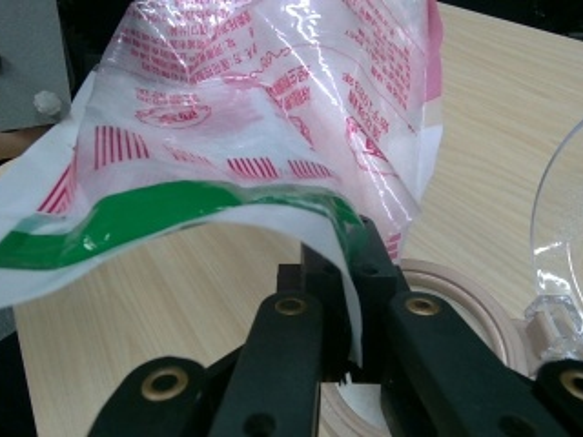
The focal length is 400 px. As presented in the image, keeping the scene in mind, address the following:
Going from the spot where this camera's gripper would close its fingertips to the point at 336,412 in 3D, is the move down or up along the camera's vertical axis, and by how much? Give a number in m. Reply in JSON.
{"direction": "down", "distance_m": 0.060}

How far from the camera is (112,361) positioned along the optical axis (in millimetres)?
261

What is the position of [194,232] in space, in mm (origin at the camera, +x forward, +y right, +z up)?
(326, -79, -11)

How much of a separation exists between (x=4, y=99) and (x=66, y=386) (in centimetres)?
22.9

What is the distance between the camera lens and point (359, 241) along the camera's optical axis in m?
0.090

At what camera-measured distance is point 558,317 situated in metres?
0.125

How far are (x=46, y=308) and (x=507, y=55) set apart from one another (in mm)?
504

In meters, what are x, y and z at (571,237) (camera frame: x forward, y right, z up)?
(0.129, 0.093, -0.006)

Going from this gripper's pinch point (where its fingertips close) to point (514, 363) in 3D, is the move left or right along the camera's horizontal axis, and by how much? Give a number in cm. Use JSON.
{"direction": "right", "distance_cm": 6.6}

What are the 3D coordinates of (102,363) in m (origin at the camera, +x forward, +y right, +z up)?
(0.262, -0.124, -0.095)

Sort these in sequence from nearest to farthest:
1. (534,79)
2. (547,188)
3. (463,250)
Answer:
(547,188) < (463,250) < (534,79)

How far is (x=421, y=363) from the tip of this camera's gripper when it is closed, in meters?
0.056

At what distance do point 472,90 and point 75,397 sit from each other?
0.424 m

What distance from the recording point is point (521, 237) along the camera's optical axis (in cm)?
27.1

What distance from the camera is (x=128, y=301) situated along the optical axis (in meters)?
0.291

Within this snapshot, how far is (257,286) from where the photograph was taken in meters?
0.281

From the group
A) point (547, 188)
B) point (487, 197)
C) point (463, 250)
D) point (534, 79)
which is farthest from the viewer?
point (534, 79)

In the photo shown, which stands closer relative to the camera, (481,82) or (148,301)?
(148,301)

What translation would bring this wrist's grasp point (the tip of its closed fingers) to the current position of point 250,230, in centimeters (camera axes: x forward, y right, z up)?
(20.6, -4.4, -0.3)

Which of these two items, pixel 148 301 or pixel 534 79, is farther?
pixel 534 79

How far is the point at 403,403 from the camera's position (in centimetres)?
6.9

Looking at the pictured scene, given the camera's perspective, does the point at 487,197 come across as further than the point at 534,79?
No

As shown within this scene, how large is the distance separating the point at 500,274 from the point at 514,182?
89 mm

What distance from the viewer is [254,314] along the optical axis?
267 mm

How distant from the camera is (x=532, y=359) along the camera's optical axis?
0.444 feet

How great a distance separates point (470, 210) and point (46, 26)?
28.3cm

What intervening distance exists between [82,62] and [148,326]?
0.615 feet
